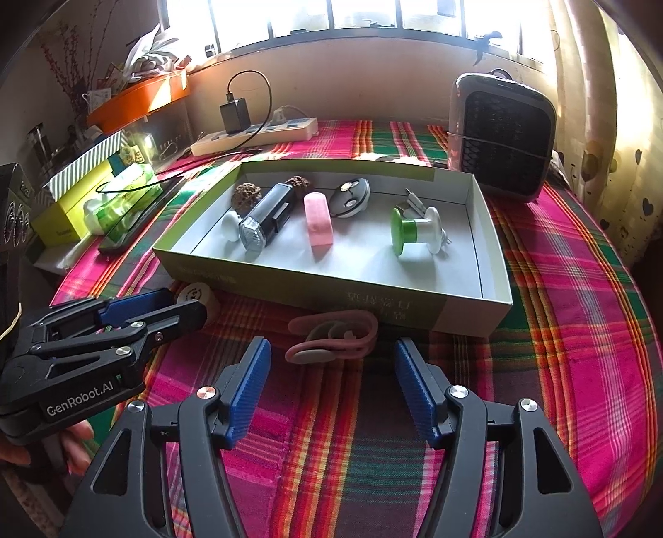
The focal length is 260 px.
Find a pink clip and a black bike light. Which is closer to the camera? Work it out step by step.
Pink clip: pixel (346, 335), depth: about 12.6 cm
Black bike light: pixel (268, 217), depth: about 19.0 cm
Depths: 12.6 < 19.0
Answer: pink clip
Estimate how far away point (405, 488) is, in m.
0.084
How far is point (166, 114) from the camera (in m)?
0.411
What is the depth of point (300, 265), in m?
0.183
